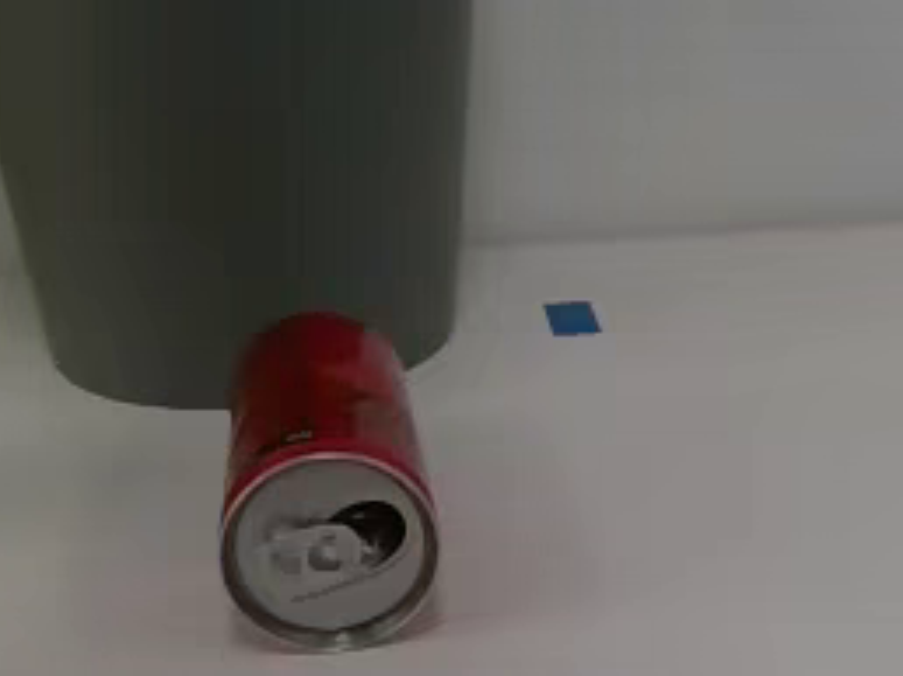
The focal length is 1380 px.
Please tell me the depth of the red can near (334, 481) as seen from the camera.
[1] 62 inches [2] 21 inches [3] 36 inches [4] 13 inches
4
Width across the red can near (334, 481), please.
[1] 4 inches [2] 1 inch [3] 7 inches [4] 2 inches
4
